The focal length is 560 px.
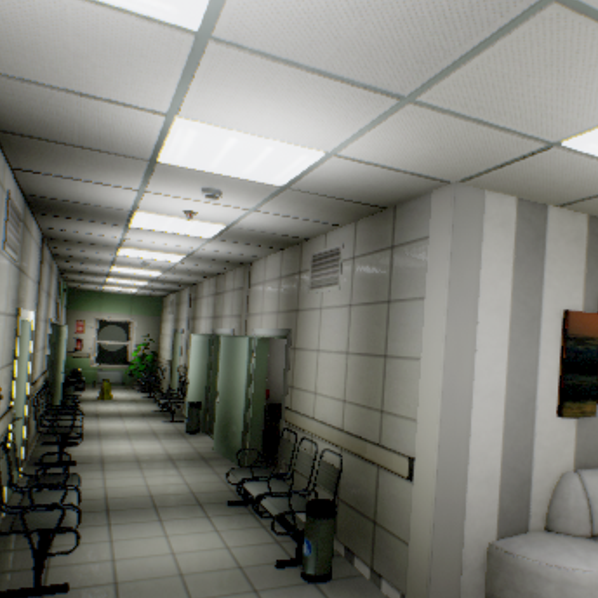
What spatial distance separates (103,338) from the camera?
20545mm

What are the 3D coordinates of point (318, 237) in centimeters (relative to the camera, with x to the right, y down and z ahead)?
(28, -71, 670)

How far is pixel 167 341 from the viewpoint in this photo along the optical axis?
62.3 ft

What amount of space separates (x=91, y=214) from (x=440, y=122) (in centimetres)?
474

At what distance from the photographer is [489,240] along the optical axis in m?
4.18

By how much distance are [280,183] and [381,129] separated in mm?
1483

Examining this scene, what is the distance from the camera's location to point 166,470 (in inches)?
335

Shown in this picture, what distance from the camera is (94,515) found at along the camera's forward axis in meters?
6.33

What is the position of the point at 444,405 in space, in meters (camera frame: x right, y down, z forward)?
(1.08, 0.79, 3.94)

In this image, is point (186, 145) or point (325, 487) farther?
point (325, 487)

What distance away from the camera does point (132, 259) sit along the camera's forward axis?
1052cm

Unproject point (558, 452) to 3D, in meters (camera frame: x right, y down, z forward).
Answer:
(2.19, 1.30, 4.33)

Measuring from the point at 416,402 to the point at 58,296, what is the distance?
11806 millimetres

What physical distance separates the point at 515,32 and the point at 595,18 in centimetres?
29

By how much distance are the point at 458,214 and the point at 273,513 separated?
10.3 feet

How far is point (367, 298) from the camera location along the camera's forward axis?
5.30 meters

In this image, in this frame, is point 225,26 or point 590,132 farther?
point 590,132

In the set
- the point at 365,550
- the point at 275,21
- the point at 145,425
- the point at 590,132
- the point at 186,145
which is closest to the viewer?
the point at 275,21

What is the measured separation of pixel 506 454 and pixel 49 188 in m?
4.72

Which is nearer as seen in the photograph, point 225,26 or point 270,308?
point 225,26

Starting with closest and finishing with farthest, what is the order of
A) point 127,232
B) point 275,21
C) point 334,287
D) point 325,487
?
1. point 275,21
2. point 325,487
3. point 334,287
4. point 127,232

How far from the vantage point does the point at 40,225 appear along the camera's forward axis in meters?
7.70

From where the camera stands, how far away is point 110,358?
2054 cm
